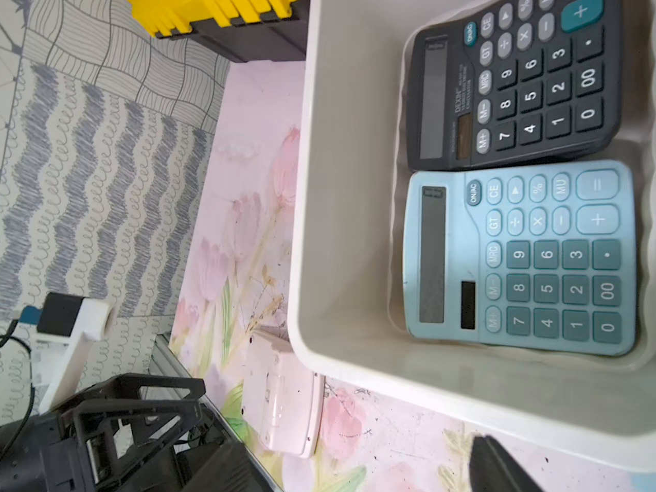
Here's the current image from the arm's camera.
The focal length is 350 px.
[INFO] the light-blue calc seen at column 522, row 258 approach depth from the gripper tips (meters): 0.155
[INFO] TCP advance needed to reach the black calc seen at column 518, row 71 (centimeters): 21.6
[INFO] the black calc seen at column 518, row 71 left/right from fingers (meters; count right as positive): 0.115
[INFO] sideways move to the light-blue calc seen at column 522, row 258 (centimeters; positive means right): 11.5
